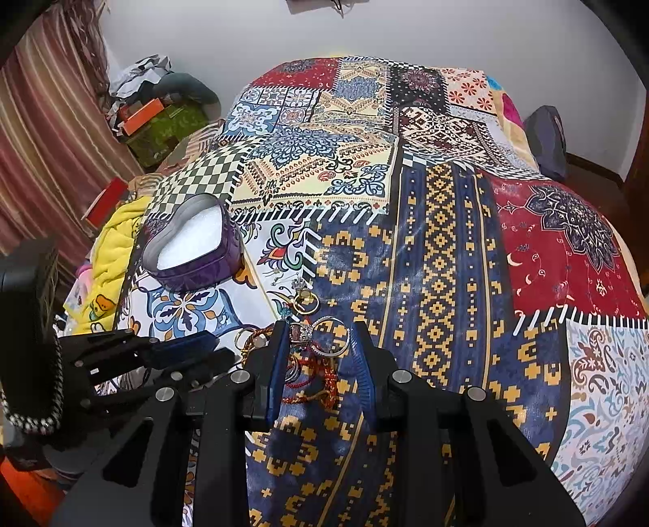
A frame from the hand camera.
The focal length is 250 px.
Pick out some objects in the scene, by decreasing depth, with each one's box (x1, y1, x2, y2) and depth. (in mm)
- green box: [126, 103, 208, 168], 1234 mm
- orange box: [123, 99, 164, 135], 1034 mm
- yellow cloth: [73, 196, 151, 334], 420 mm
- purple heart-shaped box: [142, 193, 243, 292], 196 mm
- patchwork bedspread: [116, 57, 649, 527], 188 mm
- silver ring: [285, 353, 301, 384], 154 mm

